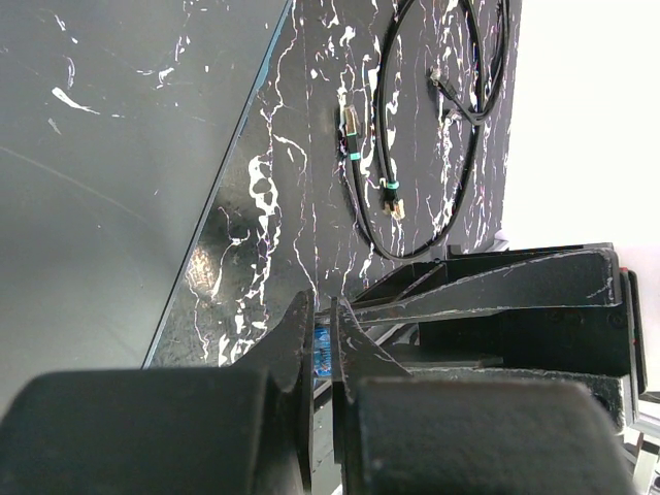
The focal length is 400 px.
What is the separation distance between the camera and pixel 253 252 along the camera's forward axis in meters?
0.290

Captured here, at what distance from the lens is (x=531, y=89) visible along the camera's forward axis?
27.11 inches

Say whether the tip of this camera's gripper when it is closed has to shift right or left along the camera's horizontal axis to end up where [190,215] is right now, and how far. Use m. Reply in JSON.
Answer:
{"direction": "left", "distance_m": 0.067}

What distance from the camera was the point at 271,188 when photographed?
0.960 ft

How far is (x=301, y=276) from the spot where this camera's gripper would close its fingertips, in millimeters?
189

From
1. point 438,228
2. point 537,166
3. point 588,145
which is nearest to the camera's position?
point 438,228

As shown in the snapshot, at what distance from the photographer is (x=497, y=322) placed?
0.191m

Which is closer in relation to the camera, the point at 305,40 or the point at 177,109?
the point at 177,109

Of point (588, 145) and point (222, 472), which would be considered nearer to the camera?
point (222, 472)

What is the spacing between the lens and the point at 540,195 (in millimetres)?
734

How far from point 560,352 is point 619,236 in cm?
65.0

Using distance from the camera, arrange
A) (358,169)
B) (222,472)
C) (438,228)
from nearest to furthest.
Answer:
(222,472)
(358,169)
(438,228)

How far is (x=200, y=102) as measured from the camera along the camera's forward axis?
0.622ft

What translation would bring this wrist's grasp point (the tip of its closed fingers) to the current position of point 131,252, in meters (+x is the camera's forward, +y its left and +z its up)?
(0.028, 0.087, 0.019)

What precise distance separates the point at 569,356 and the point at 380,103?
27.9 centimetres

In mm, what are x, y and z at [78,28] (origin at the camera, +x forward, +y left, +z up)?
(147, 94, 83)

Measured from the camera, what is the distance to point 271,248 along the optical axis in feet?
0.997

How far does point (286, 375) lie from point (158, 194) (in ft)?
0.450

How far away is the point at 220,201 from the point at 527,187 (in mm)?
657

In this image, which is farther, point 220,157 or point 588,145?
point 588,145

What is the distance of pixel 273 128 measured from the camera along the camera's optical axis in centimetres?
28.3

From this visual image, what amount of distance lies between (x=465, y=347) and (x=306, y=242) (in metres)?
0.167

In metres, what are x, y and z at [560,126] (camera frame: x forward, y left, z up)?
(0.680, -0.391, 0.214)

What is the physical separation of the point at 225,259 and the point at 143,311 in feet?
0.294

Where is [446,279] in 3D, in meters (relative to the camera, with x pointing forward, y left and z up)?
(0.204, -0.058, -0.015)

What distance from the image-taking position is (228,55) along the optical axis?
197 mm

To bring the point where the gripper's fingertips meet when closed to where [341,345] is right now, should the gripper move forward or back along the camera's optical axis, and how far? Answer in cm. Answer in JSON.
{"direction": "back", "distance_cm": 5.3}
